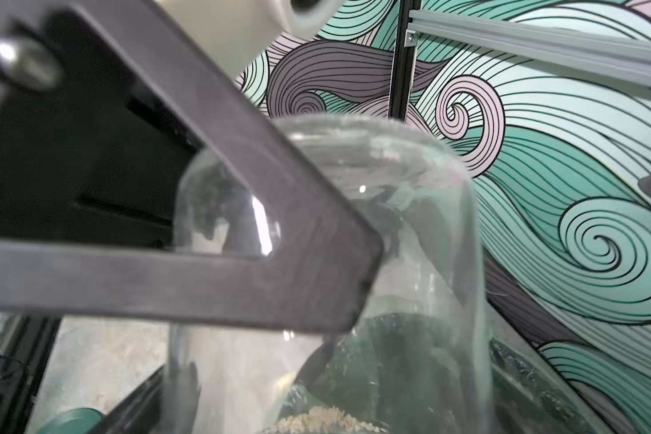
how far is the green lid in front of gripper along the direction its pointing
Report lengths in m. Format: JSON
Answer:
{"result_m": 0.118}
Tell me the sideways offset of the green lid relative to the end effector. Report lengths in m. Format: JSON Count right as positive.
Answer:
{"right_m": -0.258}
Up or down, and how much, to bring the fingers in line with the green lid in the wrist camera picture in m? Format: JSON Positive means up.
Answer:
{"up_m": -0.240}
